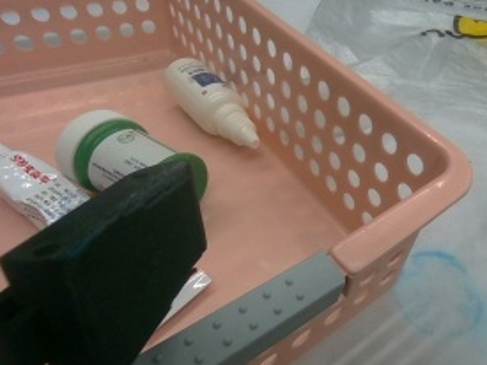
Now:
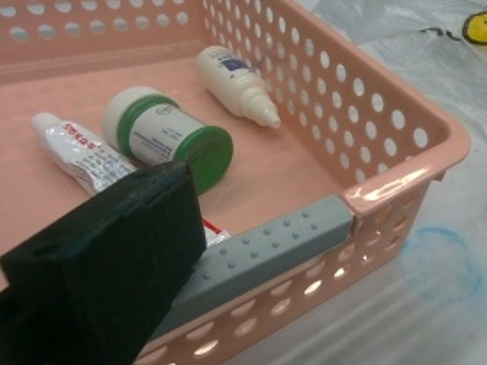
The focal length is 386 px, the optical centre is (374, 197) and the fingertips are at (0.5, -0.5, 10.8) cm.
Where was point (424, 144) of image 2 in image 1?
[419, 171]
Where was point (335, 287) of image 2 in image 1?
[326, 330]
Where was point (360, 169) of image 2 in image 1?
[348, 193]
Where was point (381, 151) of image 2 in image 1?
[371, 176]
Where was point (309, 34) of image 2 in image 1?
[286, 47]
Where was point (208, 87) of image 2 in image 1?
[178, 103]
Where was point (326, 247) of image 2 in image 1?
[313, 315]
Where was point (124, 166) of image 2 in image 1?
[83, 202]
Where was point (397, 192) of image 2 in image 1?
[392, 242]
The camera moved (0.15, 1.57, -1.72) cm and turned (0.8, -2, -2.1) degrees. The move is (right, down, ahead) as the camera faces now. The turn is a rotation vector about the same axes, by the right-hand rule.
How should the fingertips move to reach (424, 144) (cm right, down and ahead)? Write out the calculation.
Same point in image 1: (419, 171)
Lens distortion: small
Without the rotation = (419, 171) rotated by (-0.8, 2, 2.1) degrees = (434, 178)
Parallax in y = 178 - 144 = 34 px
Pixels from centre = 178 - 197 = -19 px
Depth = (focal length * move down - pixels from centre * move ahead) / parallax = (386 * 1.57 - (-19) * (-1.72)) / 34 = (606.02 - 32.68) / 34 = 573.34 / 34 = 16.9 cm
Right of the camera = (x - centre x) * depth / focal length = (424 - 374) * 16.9 / 386 = 2.2 cm
Down from the camera = (y - centre y) * depth / focal length = (144 - 197) * 16.9 / 386 = -2.3 cm
Offset = (right, down, depth) - fingertips = (2.2, -2.3, 16.9) - (0.5, -0.5, 10.8) = (1.7, -1.8, 6.1) cm
Between the fingers? no
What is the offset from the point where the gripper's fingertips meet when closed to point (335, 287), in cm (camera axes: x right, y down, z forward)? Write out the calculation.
Same point in image 1: (326, 330)
Lens distortion: small
Without the rotation = (326, 330) rotated by (-0.8, 2, 2.1) degrees = (334, 334)
Parallax in y = 334 - 287 = 47 px
Pixels from centre = 334 - 197 = 137 px
Depth = (focal length * move down - pixels from centre * move ahead) / parallax = (386 * 1.57 - 137 * (-1.72)) / 47 = (606.02 - (-235.64)) / 47 = 841.66 / 47 = 17.9 cm
Right of the camera = (x - centre x) * depth / focal length = (335 - 374) * 17.9 / 386 = -1.8 cm
Down from the camera = (y - centre y) * depth / focal length = (287 - 197) * 17.9 / 386 = 4.2 cm
Offset = (right, down, depth) - fingertips = (-1.8, 4.2, 17.9) - (0.5, -0.5, 10.8) = (-2.3, 4.7, 7.1) cm
Between the fingers? no
